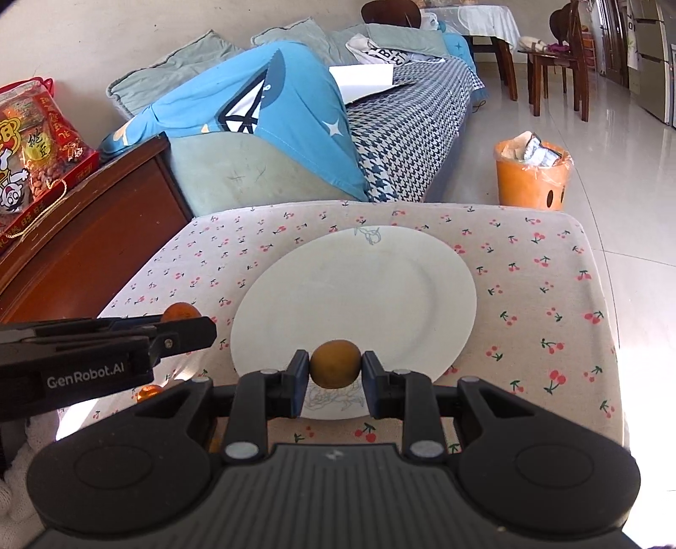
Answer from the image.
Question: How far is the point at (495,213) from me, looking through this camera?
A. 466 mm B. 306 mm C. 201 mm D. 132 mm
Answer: B

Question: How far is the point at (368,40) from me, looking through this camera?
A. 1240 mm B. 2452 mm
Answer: A

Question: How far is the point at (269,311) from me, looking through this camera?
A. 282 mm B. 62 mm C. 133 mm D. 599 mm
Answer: A

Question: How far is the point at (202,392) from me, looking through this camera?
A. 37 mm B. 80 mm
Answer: B

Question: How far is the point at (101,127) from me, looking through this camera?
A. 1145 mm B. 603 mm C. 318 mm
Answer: B

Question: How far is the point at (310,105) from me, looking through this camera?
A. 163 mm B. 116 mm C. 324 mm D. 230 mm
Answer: C

